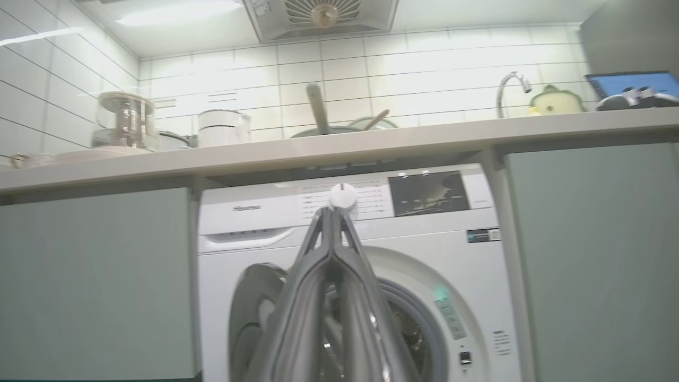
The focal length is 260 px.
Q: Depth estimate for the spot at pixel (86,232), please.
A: 48.9 centimeters
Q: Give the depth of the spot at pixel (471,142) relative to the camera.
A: 50.9 centimeters
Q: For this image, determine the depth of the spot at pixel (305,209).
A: 49.9 centimeters
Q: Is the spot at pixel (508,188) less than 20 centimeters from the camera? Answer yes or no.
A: no
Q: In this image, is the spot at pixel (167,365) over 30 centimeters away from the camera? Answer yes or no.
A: yes
